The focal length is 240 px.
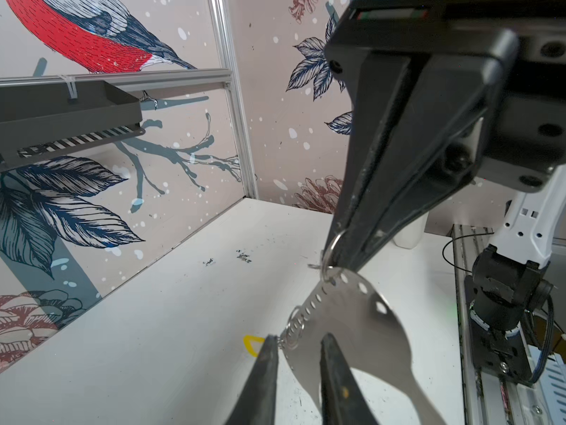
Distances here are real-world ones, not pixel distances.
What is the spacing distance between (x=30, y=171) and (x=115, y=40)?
316 mm

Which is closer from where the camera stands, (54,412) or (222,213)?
(54,412)

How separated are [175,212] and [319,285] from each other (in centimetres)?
74.0

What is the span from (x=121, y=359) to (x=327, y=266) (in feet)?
1.688

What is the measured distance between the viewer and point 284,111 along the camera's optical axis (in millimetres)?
772

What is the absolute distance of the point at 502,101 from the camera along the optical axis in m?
0.082

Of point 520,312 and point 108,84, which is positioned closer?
point 520,312

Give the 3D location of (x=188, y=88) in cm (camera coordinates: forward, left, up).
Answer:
(72.2, 27.7, 34.5)

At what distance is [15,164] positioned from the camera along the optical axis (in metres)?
0.355

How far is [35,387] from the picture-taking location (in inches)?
16.92

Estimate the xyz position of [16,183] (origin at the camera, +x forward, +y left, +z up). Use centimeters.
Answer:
(47.4, 49.1, 5.1)

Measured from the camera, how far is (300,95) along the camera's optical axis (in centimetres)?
71.8

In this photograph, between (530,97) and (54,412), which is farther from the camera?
(54,412)

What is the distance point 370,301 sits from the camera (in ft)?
0.303

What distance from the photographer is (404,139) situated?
0.262ft

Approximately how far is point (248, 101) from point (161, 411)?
0.790 m

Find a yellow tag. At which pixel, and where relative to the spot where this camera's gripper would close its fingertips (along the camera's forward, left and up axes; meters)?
[248, 345], offset (0.342, 0.065, -0.173)

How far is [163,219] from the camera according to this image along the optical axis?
0.728 m

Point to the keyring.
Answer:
(330,250)
